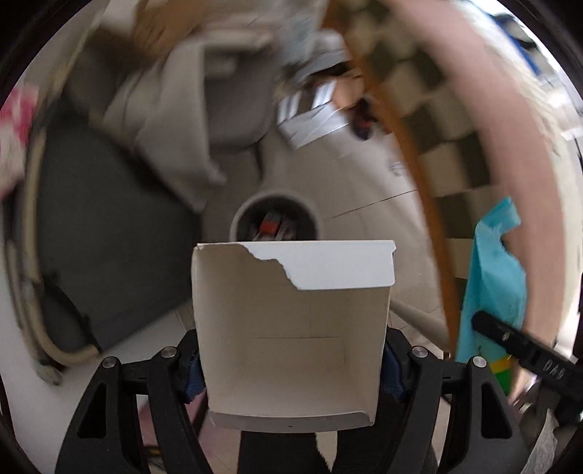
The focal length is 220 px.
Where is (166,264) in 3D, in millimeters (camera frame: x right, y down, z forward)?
(-351, 54, 547)

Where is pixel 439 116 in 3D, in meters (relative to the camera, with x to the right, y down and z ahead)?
(0.203, -0.177, 0.220)

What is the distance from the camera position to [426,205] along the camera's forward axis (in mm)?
337

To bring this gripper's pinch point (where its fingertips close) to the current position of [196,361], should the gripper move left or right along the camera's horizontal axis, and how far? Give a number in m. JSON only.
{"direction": "left", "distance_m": 0.038}

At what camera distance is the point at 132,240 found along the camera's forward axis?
0.394 m

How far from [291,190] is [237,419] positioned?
0.836m

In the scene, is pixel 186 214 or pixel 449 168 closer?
pixel 449 168

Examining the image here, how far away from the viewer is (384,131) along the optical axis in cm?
87.4

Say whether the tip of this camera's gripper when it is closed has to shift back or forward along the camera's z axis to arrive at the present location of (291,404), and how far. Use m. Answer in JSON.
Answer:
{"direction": "back", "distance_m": 0.049}

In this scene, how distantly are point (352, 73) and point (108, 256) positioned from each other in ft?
3.312

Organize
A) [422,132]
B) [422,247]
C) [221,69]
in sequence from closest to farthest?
[422,132] < [221,69] < [422,247]

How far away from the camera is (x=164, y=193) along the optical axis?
1.745 ft

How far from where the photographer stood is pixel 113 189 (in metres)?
0.320

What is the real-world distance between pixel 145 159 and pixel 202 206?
0.391 meters

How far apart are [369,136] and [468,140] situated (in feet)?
2.551

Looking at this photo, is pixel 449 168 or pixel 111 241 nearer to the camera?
pixel 449 168

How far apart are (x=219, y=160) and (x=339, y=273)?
891mm

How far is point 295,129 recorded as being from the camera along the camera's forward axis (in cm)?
82.5

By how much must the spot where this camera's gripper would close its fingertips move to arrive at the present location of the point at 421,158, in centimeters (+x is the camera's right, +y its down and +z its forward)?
(21.2, -17.7, 17.4)

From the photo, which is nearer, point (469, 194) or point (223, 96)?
point (469, 194)

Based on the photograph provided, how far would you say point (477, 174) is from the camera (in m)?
0.200

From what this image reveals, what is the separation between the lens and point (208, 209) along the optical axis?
2.710ft

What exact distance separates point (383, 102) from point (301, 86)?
66.2 centimetres

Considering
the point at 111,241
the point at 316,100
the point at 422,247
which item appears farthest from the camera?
the point at 422,247

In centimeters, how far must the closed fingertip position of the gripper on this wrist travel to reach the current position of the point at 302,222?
57.0

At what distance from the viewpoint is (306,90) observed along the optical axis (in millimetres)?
832

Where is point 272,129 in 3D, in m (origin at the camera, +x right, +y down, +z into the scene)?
(-0.088, -0.481, 0.844)
